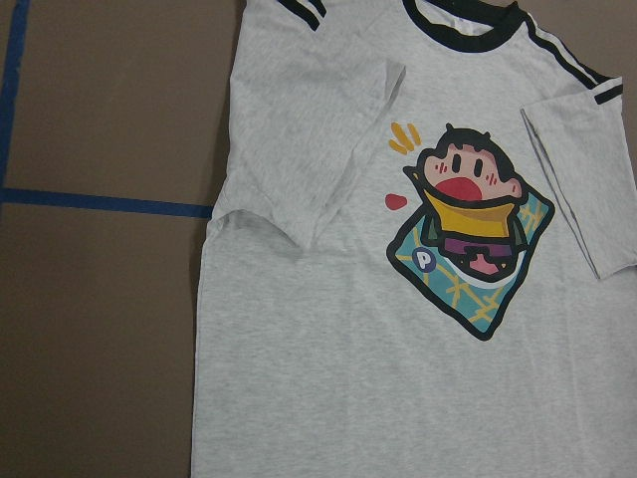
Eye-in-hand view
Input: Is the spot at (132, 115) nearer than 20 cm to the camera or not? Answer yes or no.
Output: No.
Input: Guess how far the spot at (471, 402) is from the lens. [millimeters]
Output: About 418 mm.
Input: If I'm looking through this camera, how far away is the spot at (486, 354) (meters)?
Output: About 0.434 m.
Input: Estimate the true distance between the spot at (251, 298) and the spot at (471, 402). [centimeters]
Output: About 22.3 cm.
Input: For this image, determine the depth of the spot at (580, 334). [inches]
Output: About 19.1 in.
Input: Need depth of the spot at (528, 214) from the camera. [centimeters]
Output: About 48.9 cm.
